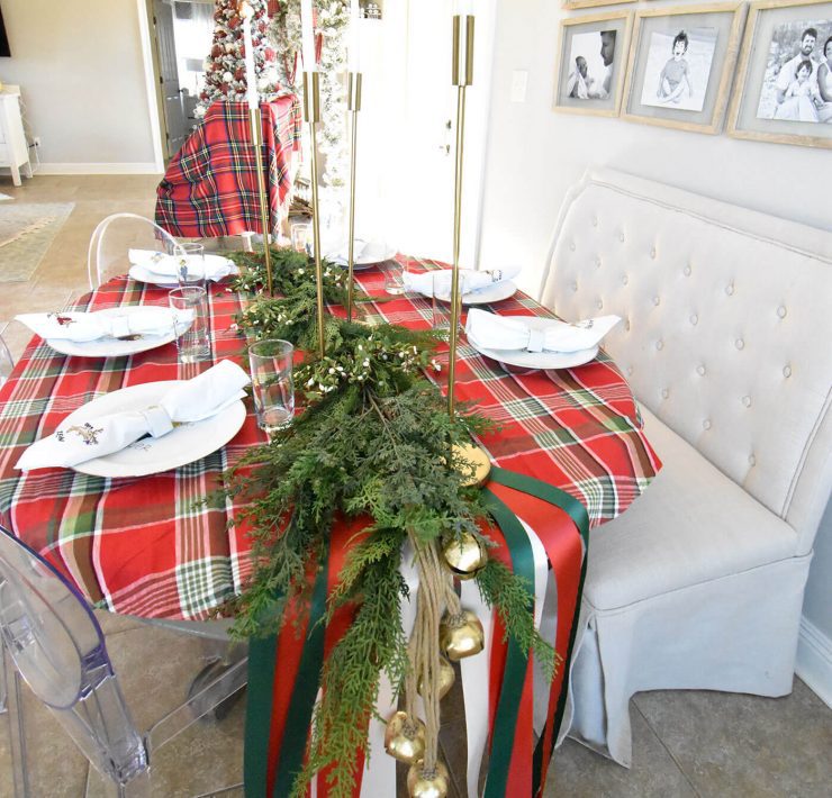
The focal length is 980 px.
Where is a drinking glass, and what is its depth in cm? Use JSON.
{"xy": [272, 383], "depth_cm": 150.4}
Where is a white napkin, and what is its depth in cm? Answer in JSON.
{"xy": [138, 423], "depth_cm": 142.2}
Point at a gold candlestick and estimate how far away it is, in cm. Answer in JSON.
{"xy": [461, 85], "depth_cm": 122.5}
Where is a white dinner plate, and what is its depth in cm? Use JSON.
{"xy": [156, 447], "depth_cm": 142.8}
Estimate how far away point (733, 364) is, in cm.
193.9
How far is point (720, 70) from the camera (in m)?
2.167
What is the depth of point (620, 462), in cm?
147.2
